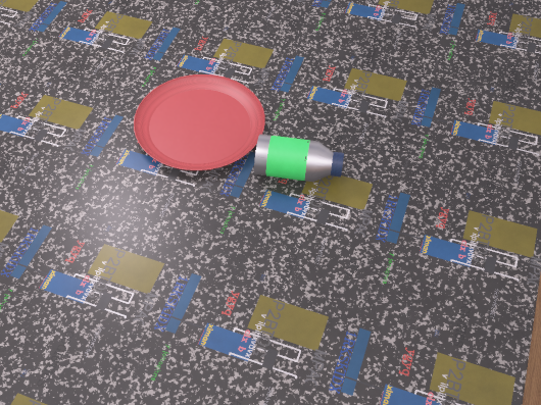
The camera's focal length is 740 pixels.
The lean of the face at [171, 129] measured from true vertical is 90 deg.
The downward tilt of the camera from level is 53 deg.
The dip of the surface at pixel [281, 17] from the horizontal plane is 0 deg.
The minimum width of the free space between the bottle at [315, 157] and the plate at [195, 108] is 7 mm.
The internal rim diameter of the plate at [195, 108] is 174 mm.
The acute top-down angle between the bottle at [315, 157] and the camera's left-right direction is 9 deg.
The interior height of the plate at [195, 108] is 11 mm.
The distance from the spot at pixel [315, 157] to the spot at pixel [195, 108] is 205 mm.
